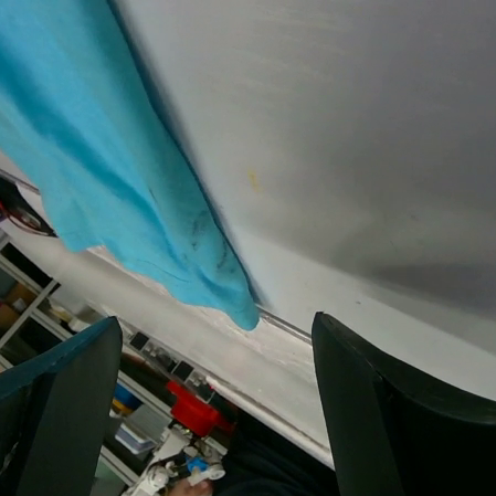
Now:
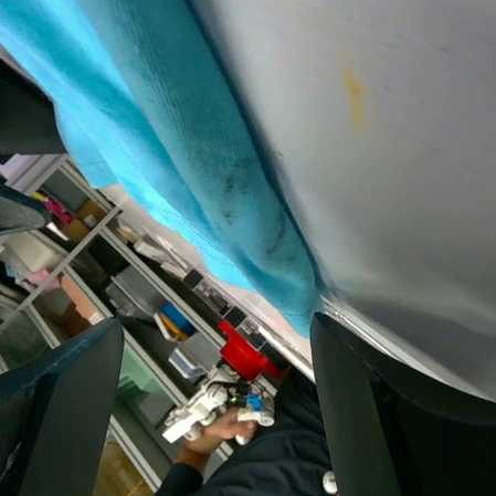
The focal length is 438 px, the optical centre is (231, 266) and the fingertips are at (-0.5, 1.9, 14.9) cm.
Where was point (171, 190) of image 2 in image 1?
[151, 239]
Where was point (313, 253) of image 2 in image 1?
[244, 268]
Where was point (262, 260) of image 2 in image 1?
[215, 273]
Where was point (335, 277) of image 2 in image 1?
[259, 281]
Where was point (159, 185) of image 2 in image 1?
[143, 235]
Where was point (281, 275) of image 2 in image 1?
[226, 284]
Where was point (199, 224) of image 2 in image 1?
[169, 260]
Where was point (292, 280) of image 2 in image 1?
[233, 286]
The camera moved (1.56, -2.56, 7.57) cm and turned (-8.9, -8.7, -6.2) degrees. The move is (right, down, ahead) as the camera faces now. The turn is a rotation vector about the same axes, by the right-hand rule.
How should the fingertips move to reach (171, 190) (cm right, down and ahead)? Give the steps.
Same point in image 1: (151, 239)
Lens distortion: small
Corrected for the turn = (151, 239) rotated by (8.9, 8.7, 6.2) degrees = (224, 165)
Disparity in x = 224 - 171 = 53 px
Pixels from centre = 224 - 231 = -7 px
Depth = (focal length · move right - pixels from centre · move ahead) / disparity = (438 · 1.56 - (-7) · 7.57) / 53 = (683.28 - (-52.99)) / 53 = 736.27 / 53 = 13.9 cm
Right of the camera = (x - centre x) · depth / focal length = (171 - 231) · 13.9 / 438 = -1.9 cm
Down from the camera = (y - centre y) · depth / focal length = (190 - 266) · 13.9 / 438 = -2.4 cm
From the fingertips = (right, down, depth) - fingertips = (-1.9, -2.4, 13.9) - (-0.5, 1.9, 14.9) = (-1.4, -4.3, -1.0) cm
Is that point where the fingertips would close? no
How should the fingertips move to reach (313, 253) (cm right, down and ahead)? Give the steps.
Same point in image 1: (244, 268)
Lens distortion: small
Corrected for the turn = (244, 268) rotated by (8.9, 8.7, 6.2) degrees = (315, 204)
Disparity in y = 204 - 253 = -49 px
Pixels from centre = 204 - 266 = -62 px
Depth = (focal length · move down - pixels from centre · move ahead) / disparity = (438 · (-2.56) - (-62) · 7.57) / (-49) = (-1121.28 - (-469.34)) / (-49) = -651.94 / (-49) = 13.3 cm
Right of the camera = (x - centre x) · depth / focal length = (313 - 231) · 13.3 / 438 = 2.5 cm
Down from the camera = (y - centre y) · depth / focal length = (253 - 266) · 13.3 / 438 = -0.4 cm
From the fingertips = (right, down, depth) - fingertips = (2.5, -0.4, 13.3) - (-0.5, 1.9, 14.9) = (3.0, -2.3, -1.6) cm
Is that point where the fingertips would close? no
